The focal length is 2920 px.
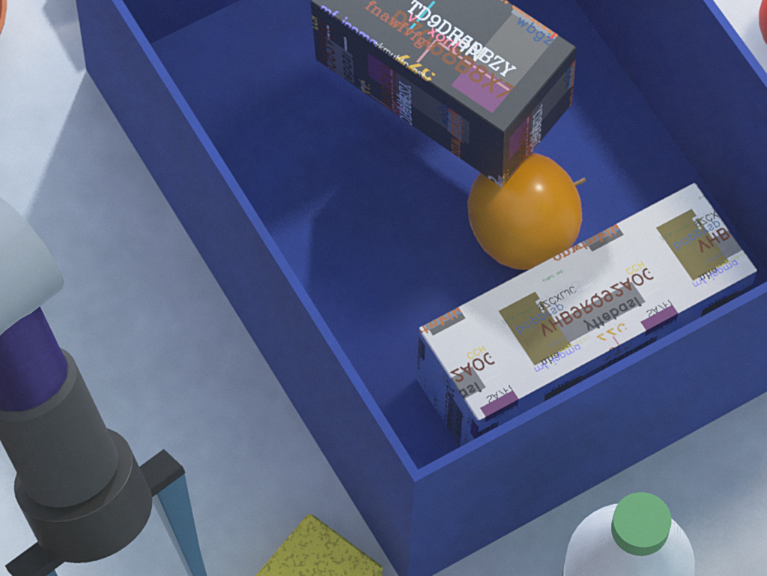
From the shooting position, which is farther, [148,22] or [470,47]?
[148,22]

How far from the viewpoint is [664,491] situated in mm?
1730

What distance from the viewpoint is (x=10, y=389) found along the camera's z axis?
139.2cm

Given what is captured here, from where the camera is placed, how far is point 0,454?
1.733m

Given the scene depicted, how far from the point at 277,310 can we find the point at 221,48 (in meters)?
0.256

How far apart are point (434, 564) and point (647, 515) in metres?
0.225

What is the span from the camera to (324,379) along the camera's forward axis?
64.28 inches

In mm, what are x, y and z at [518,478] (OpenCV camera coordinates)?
(76, 107, 1639)

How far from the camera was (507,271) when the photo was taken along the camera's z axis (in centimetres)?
178.7

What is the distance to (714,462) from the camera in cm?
173.8

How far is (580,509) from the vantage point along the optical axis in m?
1.724

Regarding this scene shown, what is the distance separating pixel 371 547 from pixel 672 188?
30.1cm

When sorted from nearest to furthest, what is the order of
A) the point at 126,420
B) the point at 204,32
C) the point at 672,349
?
1. the point at 672,349
2. the point at 126,420
3. the point at 204,32

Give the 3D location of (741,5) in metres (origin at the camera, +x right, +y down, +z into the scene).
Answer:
(0.230, -0.181, 1.874)

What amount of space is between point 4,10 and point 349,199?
0.817ft

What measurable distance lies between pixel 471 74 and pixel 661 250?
0.155 meters

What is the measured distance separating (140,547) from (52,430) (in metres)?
0.311

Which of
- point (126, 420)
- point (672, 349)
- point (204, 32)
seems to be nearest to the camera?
point (672, 349)

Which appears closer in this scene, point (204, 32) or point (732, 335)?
point (732, 335)

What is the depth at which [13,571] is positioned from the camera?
58.14 inches

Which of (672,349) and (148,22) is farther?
(148,22)

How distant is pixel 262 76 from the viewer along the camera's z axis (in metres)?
1.842

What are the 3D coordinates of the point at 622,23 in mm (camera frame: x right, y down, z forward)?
(148, -164, 1814)
